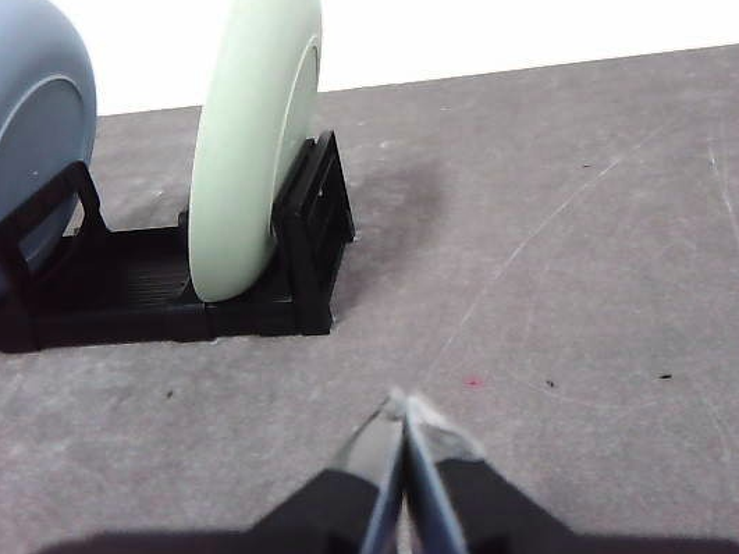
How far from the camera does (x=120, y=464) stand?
0.989 feet

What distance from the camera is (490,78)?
72.0cm

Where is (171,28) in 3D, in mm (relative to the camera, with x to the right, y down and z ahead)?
(-228, -288, 751)

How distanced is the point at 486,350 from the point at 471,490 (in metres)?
0.243

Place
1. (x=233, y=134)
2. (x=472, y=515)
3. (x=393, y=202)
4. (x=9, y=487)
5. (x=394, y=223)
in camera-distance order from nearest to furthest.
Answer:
(x=472, y=515) < (x=233, y=134) < (x=9, y=487) < (x=394, y=223) < (x=393, y=202)

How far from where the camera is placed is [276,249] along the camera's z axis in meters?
0.356

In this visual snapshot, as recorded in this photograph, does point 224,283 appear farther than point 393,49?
No

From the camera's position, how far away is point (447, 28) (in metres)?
0.717

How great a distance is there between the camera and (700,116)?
53.3 centimetres

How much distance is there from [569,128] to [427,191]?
0.526 feet

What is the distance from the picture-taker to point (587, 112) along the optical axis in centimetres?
58.4

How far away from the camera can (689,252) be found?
36.9cm

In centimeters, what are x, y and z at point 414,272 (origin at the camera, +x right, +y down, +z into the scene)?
(2.9, -0.3, 40.2)

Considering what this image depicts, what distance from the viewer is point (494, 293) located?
368mm

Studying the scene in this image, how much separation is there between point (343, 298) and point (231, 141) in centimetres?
14.1

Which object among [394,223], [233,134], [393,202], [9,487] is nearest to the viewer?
[233,134]

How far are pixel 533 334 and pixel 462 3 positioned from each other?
0.499 metres

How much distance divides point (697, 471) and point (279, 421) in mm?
187

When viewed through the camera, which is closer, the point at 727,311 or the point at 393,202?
the point at 727,311

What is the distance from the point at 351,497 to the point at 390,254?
1.121 ft

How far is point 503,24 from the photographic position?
707 millimetres

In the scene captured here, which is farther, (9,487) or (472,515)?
(9,487)

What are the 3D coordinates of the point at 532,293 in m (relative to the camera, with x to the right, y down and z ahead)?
(0.095, 0.009, 0.361)
